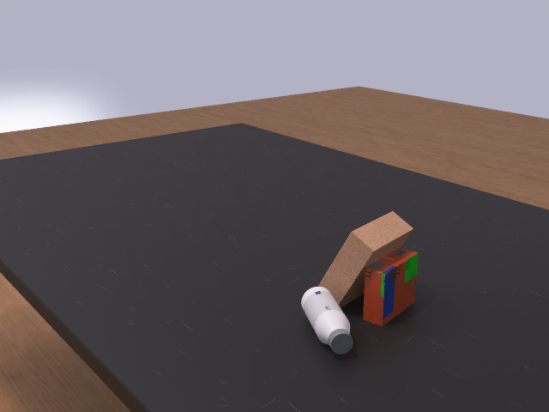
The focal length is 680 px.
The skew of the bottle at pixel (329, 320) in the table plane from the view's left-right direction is 78°.
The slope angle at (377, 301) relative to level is 90°.
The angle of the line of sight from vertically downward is 71°.
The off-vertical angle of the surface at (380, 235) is 61°.
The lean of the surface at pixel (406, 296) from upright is 0°.
